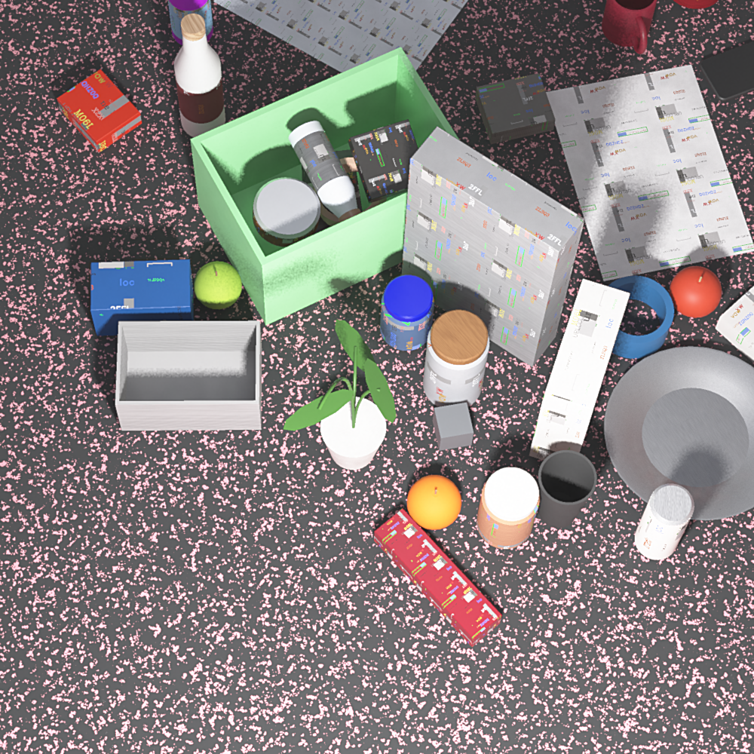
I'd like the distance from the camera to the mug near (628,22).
approx. 2.72 metres
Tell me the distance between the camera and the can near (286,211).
approx. 2.50 metres
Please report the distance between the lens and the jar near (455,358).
approx. 2.40 metres
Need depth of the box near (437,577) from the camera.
approx. 2.41 metres
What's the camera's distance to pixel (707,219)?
approx. 2.66 metres
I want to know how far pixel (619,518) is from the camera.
approx. 2.49 metres
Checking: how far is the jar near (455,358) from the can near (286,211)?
approx. 0.30 metres
